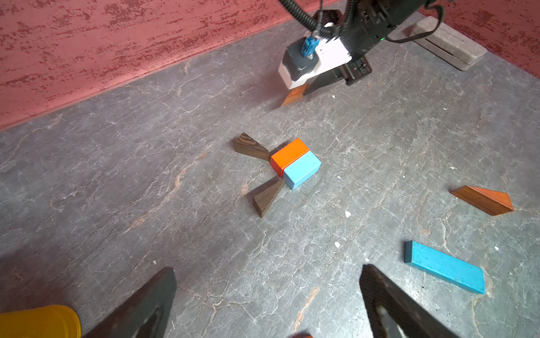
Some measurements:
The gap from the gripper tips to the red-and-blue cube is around 22.1 cm.
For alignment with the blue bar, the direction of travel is right.
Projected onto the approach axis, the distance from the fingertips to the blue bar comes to 10.8 cm.
